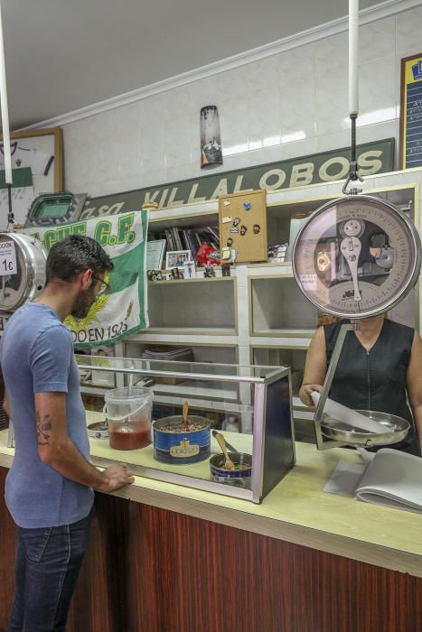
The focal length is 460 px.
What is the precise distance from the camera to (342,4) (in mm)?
2811

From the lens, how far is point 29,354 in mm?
1246

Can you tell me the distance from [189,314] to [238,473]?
2541mm

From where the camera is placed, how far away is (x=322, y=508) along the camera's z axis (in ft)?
4.01

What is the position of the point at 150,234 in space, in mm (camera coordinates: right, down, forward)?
(-497, -671, 3738)

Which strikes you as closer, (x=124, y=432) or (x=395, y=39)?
(x=124, y=432)

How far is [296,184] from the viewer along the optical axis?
10.3 ft

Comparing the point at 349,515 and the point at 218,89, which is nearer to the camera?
the point at 349,515

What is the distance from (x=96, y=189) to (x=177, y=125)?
1000mm

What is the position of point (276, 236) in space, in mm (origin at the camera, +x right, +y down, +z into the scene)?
(476, -577, 3287)

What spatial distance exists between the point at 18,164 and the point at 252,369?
4.03 m

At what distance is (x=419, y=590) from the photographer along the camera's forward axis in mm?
1033

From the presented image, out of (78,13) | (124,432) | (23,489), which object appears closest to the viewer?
(23,489)

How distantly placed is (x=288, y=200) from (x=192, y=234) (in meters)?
0.91

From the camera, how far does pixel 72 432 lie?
52.9 inches

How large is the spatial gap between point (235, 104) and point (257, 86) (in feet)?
0.67

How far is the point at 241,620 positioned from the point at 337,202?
119cm

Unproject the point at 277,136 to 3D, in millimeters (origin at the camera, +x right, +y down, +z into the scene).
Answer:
(488, -1309, 3324)

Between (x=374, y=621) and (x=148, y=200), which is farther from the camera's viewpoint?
(x=148, y=200)

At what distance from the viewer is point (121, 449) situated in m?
1.66

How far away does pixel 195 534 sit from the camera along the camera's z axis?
4.38 feet

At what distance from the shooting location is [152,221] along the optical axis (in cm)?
347

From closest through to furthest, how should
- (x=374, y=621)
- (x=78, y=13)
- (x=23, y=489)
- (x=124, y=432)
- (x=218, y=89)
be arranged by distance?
(x=374, y=621), (x=23, y=489), (x=124, y=432), (x=78, y=13), (x=218, y=89)
